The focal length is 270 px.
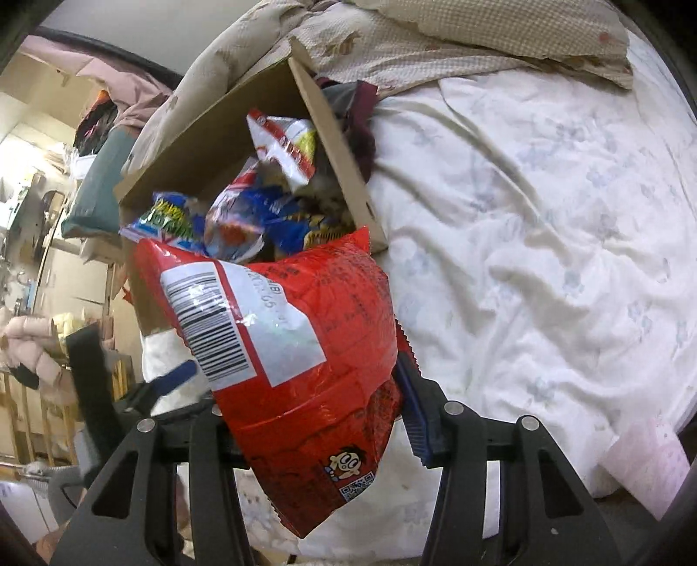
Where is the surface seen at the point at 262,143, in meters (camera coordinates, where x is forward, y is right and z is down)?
(0.194, -0.063, -0.122)

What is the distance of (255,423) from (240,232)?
7.61 inches

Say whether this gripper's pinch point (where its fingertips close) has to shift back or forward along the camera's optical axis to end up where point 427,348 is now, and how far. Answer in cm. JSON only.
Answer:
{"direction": "forward", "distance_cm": 7.2}

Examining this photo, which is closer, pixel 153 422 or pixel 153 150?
pixel 153 422

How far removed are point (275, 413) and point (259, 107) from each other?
27.1 cm

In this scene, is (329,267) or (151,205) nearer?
(329,267)

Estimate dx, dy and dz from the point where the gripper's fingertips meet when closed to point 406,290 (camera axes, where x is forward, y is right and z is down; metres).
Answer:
(0.094, 0.057, -0.036)

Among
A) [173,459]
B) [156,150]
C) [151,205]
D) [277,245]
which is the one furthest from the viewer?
[156,150]

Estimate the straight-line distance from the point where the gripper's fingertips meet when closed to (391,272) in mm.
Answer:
126

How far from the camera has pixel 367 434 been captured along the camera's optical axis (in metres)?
0.08

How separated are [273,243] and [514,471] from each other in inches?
9.07

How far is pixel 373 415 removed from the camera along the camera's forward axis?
80 millimetres

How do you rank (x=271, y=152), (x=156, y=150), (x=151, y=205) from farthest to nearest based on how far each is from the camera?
(x=156, y=150) > (x=151, y=205) > (x=271, y=152)

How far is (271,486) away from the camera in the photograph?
0.208 ft

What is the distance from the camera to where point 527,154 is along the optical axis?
17.9 centimetres

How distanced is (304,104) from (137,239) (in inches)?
8.71

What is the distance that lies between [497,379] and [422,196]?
6.76 inches

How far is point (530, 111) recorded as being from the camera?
0.18m

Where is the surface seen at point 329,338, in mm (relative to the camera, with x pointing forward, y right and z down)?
(73, -2, 13)

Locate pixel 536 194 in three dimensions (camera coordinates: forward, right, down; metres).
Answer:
(0.158, 0.156, -0.075)

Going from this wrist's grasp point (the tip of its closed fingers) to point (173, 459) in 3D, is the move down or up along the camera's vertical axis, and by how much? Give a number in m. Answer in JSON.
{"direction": "down", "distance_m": 0.017}

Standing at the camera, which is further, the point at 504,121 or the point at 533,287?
the point at 504,121

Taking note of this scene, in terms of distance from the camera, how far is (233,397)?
0.194 ft

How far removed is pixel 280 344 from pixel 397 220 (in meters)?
0.21

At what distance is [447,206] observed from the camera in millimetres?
215

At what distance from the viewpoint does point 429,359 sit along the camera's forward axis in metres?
0.20

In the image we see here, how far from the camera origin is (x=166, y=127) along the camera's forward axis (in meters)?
0.36
